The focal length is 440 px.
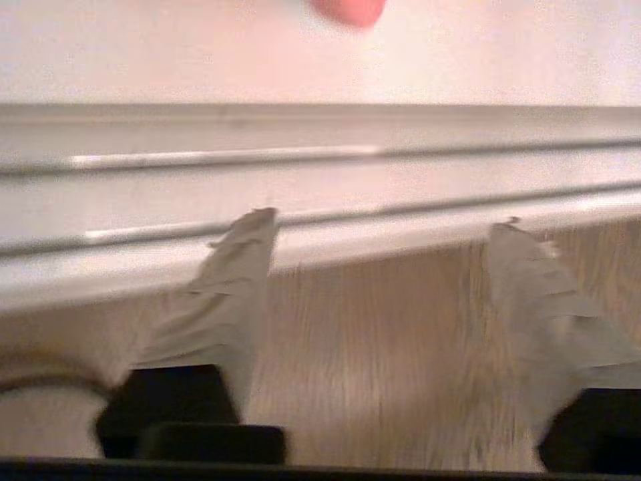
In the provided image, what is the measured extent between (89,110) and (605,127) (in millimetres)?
453

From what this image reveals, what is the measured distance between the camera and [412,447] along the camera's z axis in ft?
1.59

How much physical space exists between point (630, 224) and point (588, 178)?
0.23 m

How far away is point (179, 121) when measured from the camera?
276 millimetres

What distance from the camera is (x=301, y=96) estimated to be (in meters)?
0.30

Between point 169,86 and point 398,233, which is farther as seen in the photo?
point 398,233

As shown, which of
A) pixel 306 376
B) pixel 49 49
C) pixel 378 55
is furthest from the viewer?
pixel 306 376

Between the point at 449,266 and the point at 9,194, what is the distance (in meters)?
0.39

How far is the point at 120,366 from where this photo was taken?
352mm

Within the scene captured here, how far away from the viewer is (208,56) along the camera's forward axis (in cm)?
27.4

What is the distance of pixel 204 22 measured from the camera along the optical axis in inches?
10.59

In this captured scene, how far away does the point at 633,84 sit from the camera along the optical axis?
0.42 meters

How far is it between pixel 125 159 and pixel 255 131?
0.08m

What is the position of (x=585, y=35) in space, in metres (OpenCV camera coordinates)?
(0.245, -0.189, 0.387)

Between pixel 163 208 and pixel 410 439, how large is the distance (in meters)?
0.38

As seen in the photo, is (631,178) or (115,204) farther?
(631,178)

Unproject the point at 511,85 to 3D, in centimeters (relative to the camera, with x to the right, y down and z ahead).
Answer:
(16.5, -13.4, 36.6)

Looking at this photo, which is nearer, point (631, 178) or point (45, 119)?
point (45, 119)

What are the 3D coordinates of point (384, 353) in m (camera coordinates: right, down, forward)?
(0.067, 0.119, 0.453)

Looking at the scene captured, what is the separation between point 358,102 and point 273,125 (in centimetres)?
6.6

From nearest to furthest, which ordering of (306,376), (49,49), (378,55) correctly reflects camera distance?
(49,49)
(378,55)
(306,376)

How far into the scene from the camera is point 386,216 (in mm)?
345

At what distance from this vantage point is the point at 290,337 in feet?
1.34
